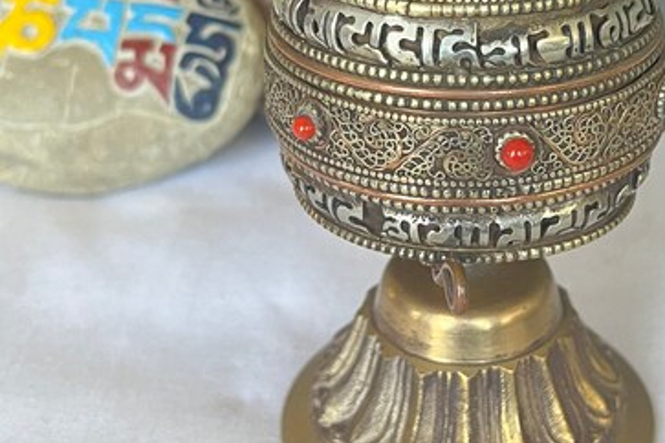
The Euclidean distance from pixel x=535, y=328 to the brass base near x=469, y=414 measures 19mm.
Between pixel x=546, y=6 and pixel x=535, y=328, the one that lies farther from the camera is pixel x=535, y=328.
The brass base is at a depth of 377mm.
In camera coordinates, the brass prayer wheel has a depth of 336mm.
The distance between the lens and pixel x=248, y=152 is 505mm.
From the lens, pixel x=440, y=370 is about 377mm away.
